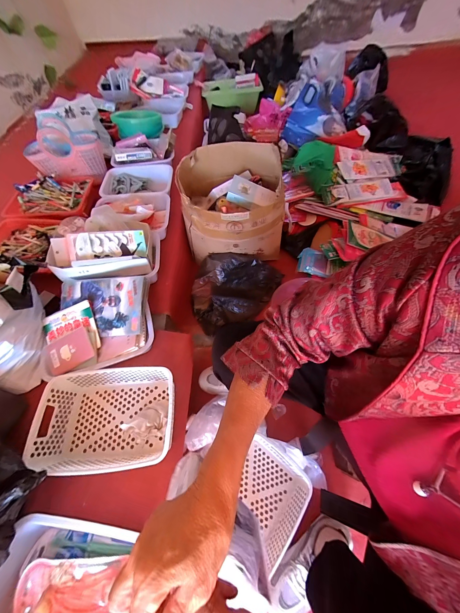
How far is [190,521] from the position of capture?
180 mm

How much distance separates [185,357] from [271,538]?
1.627 ft

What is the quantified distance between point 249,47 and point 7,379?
2.579 m

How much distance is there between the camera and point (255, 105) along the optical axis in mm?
1831

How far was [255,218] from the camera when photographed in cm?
70.7

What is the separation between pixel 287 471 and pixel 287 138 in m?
1.555

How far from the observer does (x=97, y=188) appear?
3.313 feet

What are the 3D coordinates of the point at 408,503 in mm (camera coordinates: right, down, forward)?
(175, 193, 213)

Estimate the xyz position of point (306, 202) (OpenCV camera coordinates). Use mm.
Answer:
(348, -475, 990)

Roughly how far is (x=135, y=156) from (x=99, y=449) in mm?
1105

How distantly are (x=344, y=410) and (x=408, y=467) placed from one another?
0.224ft

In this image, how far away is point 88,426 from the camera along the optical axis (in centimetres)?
55.0

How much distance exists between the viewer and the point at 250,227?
2.402 ft

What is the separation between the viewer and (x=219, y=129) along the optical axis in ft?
3.251

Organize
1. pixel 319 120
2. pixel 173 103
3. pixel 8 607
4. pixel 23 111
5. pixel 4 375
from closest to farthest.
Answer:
pixel 8 607 < pixel 4 375 < pixel 319 120 < pixel 173 103 < pixel 23 111

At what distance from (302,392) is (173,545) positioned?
262 mm

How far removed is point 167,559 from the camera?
165 mm

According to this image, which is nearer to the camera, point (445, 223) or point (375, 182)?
point (445, 223)

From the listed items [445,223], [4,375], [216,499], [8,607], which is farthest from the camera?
[4,375]

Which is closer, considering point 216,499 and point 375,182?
point 216,499

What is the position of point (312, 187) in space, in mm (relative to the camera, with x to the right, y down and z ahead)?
(371, -535, 982)

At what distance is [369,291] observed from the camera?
7.55 inches

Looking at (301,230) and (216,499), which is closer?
(216,499)
